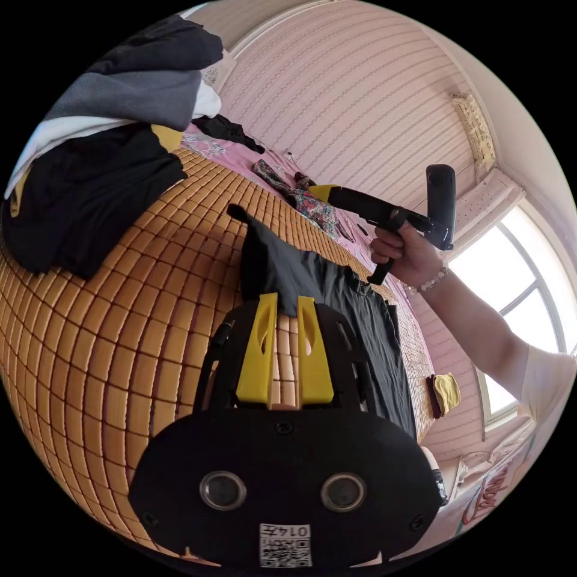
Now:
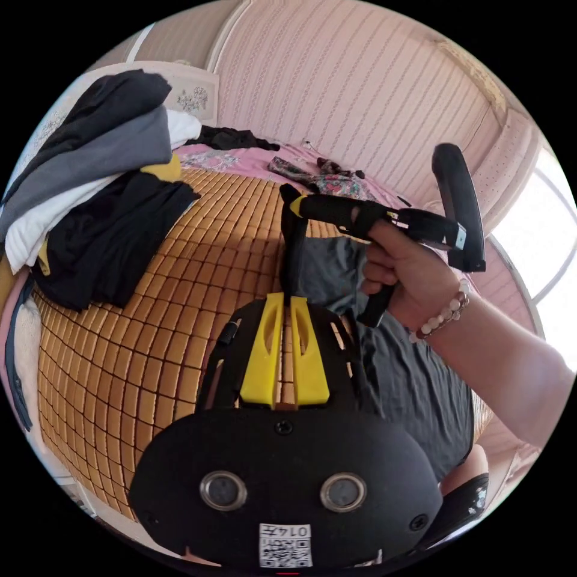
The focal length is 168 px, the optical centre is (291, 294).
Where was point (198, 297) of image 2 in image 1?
[177, 283]
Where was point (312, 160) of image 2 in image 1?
[290, 171]
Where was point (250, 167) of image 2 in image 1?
[235, 162]
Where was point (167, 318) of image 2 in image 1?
[141, 302]
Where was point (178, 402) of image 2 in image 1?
[156, 401]
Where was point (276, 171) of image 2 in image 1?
[259, 174]
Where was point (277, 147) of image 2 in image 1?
[262, 150]
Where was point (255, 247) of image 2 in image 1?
[236, 243]
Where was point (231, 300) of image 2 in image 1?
[213, 293]
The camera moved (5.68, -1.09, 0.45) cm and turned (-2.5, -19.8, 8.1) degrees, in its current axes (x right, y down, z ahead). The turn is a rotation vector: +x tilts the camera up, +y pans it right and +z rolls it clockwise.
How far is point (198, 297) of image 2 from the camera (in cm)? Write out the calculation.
Match in image 1: (177, 283)
Lens distortion: too large to triangulate
Estimated depth: about 21.4 cm
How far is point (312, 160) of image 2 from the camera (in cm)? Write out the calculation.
Match in image 1: (290, 171)
Lens distortion: too large to triangulate
Estimated depth: about 87.0 cm
